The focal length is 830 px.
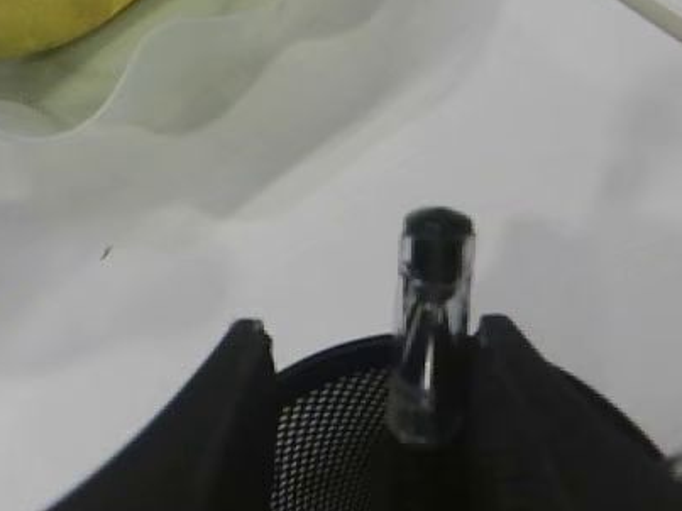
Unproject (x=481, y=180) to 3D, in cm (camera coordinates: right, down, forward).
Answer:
(4.3, -2.3, 25.2)

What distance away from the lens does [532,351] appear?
0.344 ft

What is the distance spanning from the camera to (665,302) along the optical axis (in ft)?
0.72

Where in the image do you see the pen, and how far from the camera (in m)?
[434, 303], 0.106 m

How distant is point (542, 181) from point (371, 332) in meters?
0.07

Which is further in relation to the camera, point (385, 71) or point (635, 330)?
point (385, 71)

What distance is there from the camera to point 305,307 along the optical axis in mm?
253

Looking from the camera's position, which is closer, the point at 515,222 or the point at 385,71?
the point at 515,222

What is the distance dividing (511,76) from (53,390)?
6.88 inches

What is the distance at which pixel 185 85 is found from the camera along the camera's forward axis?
0.982 feet

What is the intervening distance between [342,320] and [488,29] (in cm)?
11.2

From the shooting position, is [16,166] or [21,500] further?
[16,166]

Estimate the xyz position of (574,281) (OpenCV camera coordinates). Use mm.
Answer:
(65, 7, 230)

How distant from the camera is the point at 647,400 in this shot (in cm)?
21.2

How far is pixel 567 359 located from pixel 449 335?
12.5cm

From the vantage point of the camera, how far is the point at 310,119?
11.12 inches

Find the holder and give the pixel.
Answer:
(329, 472)

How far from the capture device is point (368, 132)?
0.895 feet

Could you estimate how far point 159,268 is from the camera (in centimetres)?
27.5
